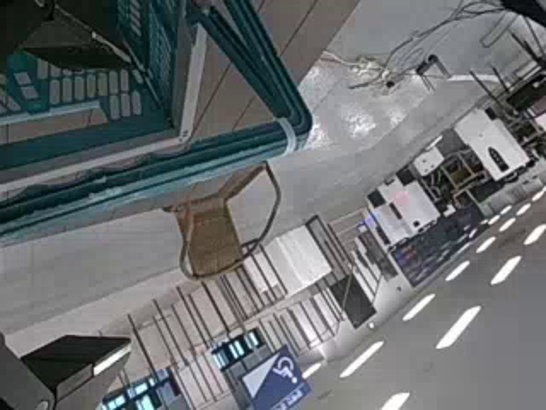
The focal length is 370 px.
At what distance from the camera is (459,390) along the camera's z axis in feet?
11.70

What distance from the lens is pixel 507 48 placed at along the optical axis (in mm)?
3395

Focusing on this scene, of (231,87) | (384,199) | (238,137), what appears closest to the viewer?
(238,137)

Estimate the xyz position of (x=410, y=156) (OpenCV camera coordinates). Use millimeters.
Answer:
(2216, -785, 5785)

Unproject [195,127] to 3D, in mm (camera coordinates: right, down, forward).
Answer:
(-125, -127, 622)

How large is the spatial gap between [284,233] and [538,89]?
12.283 ft

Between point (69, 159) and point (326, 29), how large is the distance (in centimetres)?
42.1

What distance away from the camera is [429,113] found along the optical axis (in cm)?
425.0

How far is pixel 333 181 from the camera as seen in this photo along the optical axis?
15.996ft

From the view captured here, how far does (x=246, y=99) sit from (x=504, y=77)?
4677 mm

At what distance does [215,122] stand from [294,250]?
5.08m

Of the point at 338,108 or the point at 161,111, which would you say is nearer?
the point at 161,111

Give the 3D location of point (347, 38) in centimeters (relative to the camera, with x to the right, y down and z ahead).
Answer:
(43.8, -97.8, 214.5)

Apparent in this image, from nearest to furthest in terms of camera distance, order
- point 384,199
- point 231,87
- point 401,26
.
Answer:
point 231,87, point 401,26, point 384,199

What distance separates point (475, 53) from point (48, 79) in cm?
363.5

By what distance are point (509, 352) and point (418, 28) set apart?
335.1cm

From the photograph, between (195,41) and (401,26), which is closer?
(195,41)

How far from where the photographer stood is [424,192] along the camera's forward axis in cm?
623.8

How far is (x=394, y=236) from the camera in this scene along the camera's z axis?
6607mm

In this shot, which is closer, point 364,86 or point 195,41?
point 195,41

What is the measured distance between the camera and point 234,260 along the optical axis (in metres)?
2.01

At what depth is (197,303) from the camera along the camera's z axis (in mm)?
4925

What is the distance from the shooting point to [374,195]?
6755 mm
